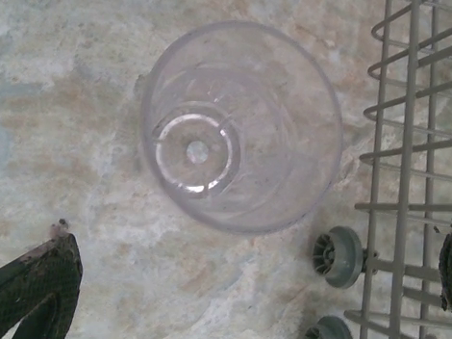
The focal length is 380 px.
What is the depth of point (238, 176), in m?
0.23
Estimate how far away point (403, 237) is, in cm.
17.5
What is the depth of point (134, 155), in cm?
21.1
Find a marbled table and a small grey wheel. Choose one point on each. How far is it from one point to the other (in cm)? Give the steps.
Marbled table: pixel (65, 35), depth: about 20.9 cm
Small grey wheel: pixel (338, 256), depth: about 21.5 cm
Offset in the image plane: about 19.7 cm
Depth offset = 21.5 - 20.9 = 0.6 cm
Total distance = sqrt(offset in the image plane^2 + depth offset^2) = sqrt(19.7^2 + 0.6^2) = 19.7 cm
